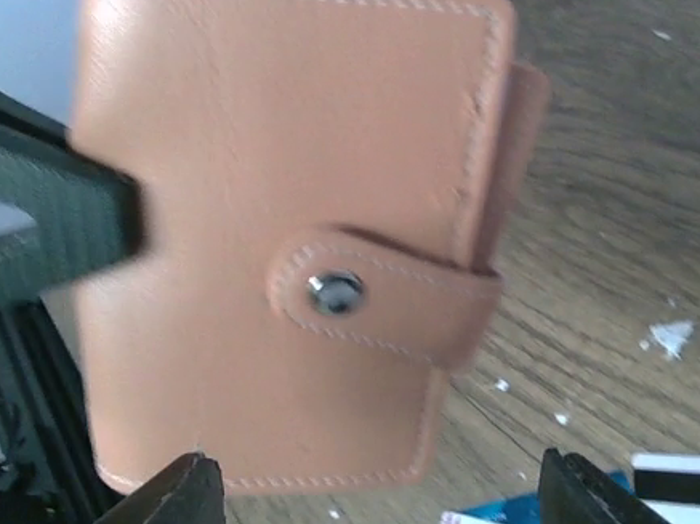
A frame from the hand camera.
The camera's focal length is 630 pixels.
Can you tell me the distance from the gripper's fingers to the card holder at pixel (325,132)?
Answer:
roughly 5.7 centimetres
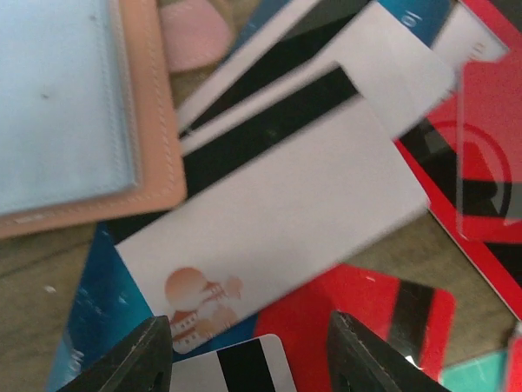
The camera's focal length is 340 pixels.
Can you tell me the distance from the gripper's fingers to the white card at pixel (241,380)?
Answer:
roughly 1.3 centimetres
